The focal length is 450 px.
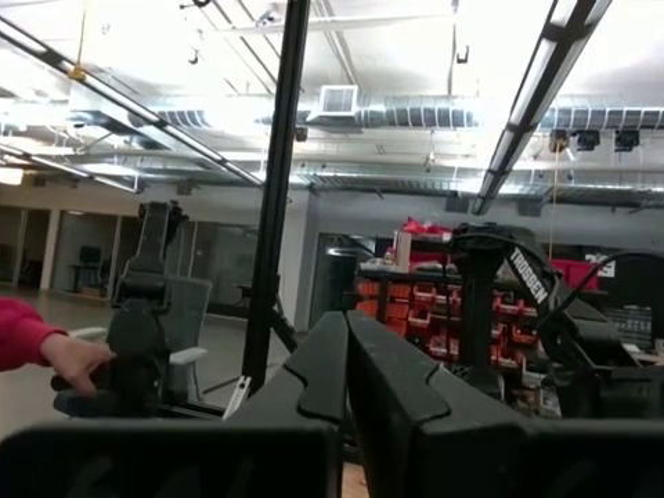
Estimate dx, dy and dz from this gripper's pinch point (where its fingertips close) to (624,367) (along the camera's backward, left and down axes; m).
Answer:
(-0.374, -0.301, 0.104)

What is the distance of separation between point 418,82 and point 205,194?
3.03 m

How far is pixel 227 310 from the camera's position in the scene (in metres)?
5.47

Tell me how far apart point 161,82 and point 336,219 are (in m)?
2.59

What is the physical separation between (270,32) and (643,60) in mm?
2711

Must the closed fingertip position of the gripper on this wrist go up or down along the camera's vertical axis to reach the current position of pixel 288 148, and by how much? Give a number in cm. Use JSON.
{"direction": "up", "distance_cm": 20.1}

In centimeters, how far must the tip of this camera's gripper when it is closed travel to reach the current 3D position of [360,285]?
279.5

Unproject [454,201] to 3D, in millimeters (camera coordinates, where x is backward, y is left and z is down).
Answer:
(-5694, -1512, -594)

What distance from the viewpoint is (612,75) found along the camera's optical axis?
355.2 centimetres

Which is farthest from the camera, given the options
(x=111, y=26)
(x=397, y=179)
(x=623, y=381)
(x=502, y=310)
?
(x=397, y=179)

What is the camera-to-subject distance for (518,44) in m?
3.23

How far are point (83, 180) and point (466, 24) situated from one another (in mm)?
4841

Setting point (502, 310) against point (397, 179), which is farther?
point (397, 179)

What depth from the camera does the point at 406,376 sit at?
0.07 m

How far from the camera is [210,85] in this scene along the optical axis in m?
4.08

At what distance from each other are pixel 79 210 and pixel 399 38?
447.7 centimetres

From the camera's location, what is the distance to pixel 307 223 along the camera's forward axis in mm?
5677

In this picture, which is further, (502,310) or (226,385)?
(226,385)

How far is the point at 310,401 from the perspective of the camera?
2.44 inches

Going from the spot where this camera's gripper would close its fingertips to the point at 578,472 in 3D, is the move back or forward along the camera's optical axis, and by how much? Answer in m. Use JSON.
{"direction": "back", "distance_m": 0.073}

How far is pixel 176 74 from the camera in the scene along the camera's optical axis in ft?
12.97

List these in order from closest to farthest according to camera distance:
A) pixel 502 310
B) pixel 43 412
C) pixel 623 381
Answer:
pixel 623 381 < pixel 502 310 < pixel 43 412

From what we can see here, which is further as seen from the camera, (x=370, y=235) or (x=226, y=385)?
(x=370, y=235)

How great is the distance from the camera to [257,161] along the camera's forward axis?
18.056 feet

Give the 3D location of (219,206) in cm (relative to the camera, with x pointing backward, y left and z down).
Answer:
(-558.6, 143.9, -53.4)

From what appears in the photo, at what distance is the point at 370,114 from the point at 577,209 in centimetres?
294.0

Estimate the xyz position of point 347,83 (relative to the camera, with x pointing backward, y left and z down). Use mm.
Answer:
(-3915, -130, -1440)
